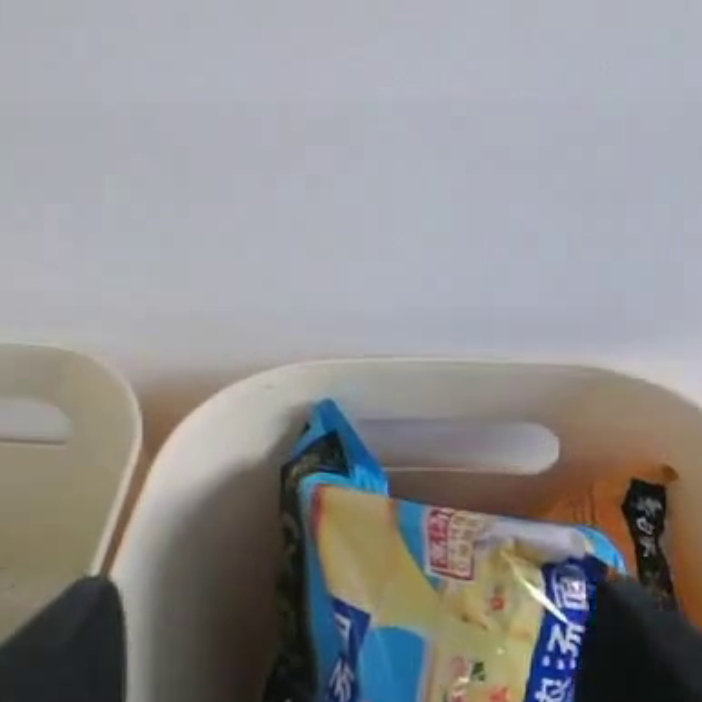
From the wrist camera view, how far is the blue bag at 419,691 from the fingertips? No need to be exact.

10 cm

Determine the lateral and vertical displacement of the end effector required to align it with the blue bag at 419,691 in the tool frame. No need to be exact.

right 2 cm; down 7 cm

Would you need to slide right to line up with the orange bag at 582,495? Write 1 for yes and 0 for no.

1

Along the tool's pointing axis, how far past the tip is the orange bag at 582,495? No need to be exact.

16 cm

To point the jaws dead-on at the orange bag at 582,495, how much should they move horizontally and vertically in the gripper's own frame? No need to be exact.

right 8 cm; down 6 cm

